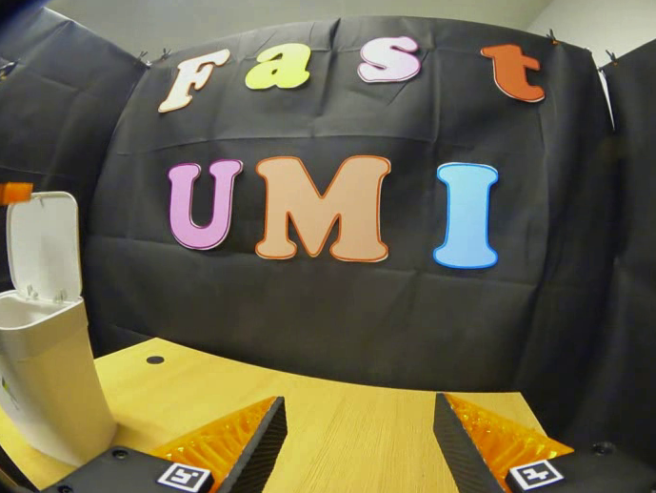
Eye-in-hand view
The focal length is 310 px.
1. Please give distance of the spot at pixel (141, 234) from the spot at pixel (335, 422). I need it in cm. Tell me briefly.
The distance from the spot at pixel (141, 234) to the spot at pixel (335, 422) is 92.1 cm.
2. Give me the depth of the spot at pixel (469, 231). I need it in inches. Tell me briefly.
In this image, the depth of the spot at pixel (469, 231) is roughly 28.1 in.
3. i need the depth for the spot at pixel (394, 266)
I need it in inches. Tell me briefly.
The estimated depth of the spot at pixel (394, 266) from the camera is 29.7 in.
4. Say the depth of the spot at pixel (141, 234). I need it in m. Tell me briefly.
The distance between the lens and the spot at pixel (141, 234) is 0.966 m.
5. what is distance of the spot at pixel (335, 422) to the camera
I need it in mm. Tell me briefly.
The spot at pixel (335, 422) lies at roughly 516 mm from the camera.
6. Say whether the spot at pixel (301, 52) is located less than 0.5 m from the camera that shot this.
no
